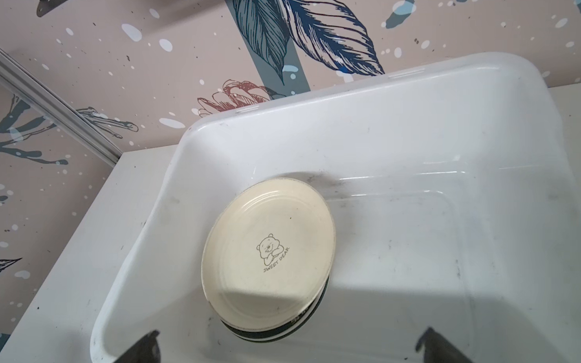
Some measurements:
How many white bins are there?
There is one white bin.

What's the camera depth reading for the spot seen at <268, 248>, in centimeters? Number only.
36.4

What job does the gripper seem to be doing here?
It seems to be stacking plates in the bin or picking them up from it.

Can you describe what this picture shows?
A cream plate with a small bear drawing sits on top of other dishware with a dark rim inside a white plastic bin, next to a wall covered in leaf and flower patterns.

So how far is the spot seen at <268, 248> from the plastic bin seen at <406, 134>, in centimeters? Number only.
23.1

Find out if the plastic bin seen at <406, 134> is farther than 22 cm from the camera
Yes.

